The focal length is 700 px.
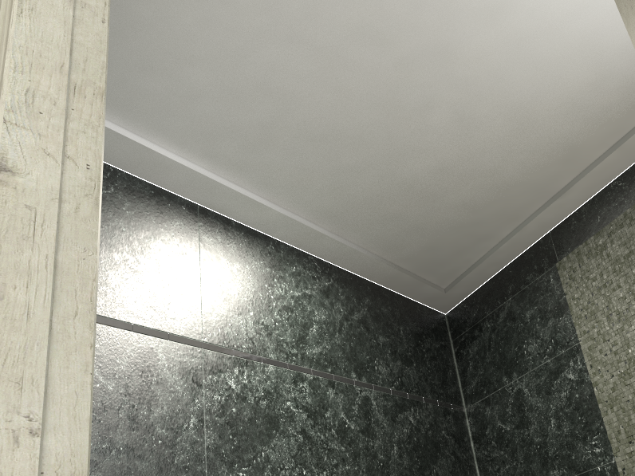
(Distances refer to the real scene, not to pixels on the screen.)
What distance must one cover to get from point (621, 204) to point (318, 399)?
1.61 metres

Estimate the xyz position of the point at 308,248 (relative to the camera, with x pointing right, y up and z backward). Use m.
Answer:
(-0.04, -0.05, -3.36)

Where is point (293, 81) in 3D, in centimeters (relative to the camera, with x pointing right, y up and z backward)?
(-8, 53, -241)

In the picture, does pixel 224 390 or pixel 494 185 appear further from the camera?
pixel 494 185

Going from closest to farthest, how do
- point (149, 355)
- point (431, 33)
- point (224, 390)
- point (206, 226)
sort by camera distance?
point (431, 33), point (149, 355), point (224, 390), point (206, 226)

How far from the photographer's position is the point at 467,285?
3.93 metres

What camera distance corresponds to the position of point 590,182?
3.08 m

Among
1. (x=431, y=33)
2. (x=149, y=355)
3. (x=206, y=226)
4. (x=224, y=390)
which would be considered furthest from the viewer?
(x=206, y=226)

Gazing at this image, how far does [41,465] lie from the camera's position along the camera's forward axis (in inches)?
33.6

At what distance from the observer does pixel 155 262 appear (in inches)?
104

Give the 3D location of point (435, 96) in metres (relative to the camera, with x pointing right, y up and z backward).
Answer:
(0.43, 0.52, -2.52)

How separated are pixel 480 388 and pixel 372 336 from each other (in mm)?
794

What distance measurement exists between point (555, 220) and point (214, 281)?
1.69m

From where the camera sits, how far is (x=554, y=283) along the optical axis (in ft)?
11.1

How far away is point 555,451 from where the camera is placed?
3236mm

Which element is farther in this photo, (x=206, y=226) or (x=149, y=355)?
(x=206, y=226)

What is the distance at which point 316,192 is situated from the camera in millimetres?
3004

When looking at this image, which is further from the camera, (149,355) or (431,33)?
(149,355)

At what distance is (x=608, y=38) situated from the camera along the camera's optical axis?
232 cm

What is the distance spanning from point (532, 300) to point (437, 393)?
76 cm

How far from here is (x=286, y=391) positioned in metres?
2.88

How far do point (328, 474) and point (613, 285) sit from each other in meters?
1.50

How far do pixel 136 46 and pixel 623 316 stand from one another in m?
2.21
